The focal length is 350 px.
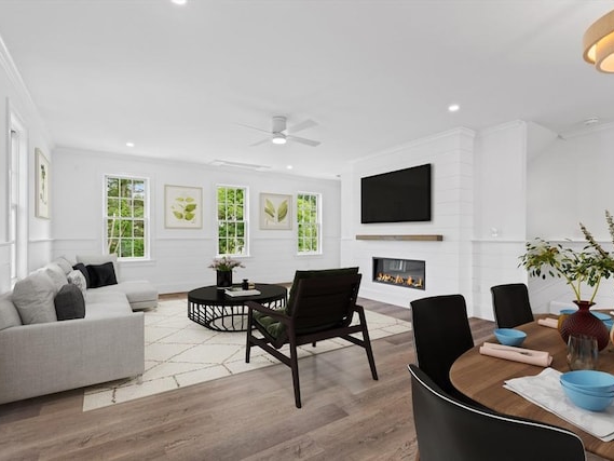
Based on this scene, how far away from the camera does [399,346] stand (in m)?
3.72

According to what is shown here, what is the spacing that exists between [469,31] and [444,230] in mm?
3053

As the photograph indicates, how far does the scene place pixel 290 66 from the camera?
3.06 meters

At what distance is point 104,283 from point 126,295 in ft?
2.04

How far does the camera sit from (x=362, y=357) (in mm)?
3363

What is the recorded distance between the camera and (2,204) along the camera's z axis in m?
2.95

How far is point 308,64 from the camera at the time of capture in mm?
3017

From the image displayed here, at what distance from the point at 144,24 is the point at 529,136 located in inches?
182

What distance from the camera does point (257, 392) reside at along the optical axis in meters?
2.66

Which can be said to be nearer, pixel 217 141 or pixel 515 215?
pixel 515 215

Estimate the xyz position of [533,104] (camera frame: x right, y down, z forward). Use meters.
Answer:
(2.54, -1.41, 3.85)

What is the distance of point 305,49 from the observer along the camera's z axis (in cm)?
277

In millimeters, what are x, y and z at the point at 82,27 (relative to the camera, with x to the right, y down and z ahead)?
(-1597, -1446, 2539)

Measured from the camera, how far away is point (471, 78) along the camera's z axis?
3224mm

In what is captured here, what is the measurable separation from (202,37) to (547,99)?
3.56m

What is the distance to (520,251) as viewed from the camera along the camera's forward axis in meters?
4.50

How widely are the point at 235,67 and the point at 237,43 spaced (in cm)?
39

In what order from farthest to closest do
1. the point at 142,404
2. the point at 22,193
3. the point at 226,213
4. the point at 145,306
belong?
the point at 226,213 > the point at 145,306 > the point at 22,193 > the point at 142,404

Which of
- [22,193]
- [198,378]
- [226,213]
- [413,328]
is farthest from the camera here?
[226,213]

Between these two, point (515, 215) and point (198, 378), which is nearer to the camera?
point (198, 378)

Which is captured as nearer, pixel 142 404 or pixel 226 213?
pixel 142 404

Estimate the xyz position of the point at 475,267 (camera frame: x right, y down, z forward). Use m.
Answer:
(2.42, 0.53, 4.96)

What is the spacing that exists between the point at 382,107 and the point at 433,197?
1.84m
